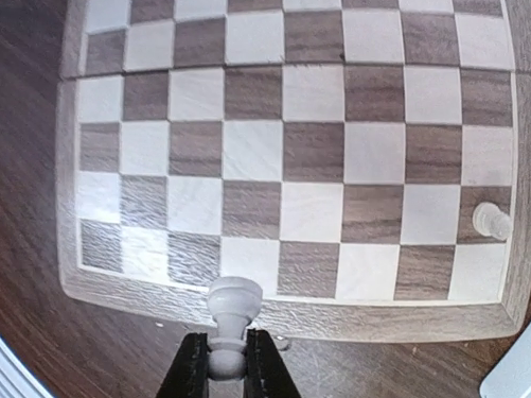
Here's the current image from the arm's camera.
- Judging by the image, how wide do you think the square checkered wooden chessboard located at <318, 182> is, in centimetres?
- It measures about 12 cm.
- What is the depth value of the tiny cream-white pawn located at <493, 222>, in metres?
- Maybe 0.13 m.
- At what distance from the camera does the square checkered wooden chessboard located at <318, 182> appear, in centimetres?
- It's about 17 cm away.
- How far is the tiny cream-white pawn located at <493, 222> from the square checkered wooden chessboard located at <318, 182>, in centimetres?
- Just about 9 cm.
